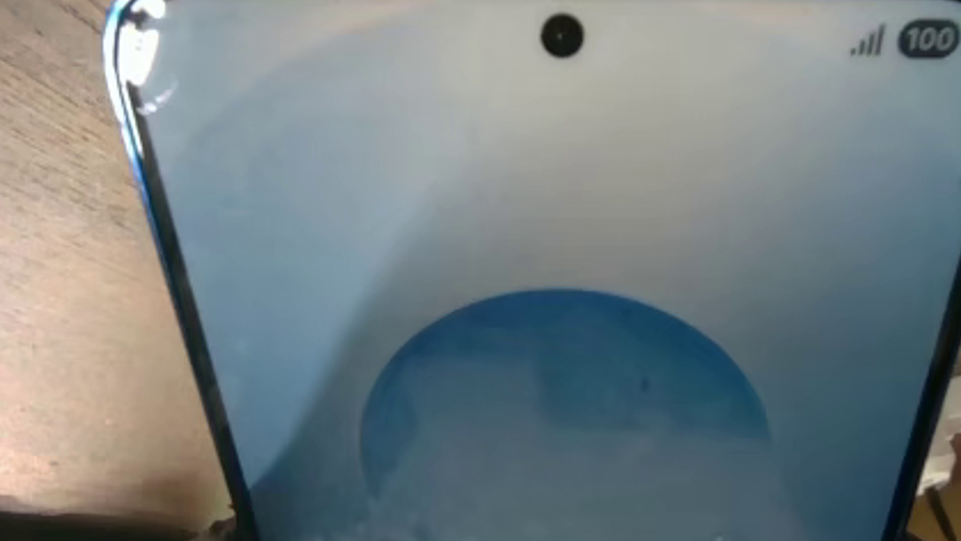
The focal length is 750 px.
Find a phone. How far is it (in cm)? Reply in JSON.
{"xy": [574, 205], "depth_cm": 6.5}
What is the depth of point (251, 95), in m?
0.062
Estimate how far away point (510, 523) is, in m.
0.084
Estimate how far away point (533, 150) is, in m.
0.063
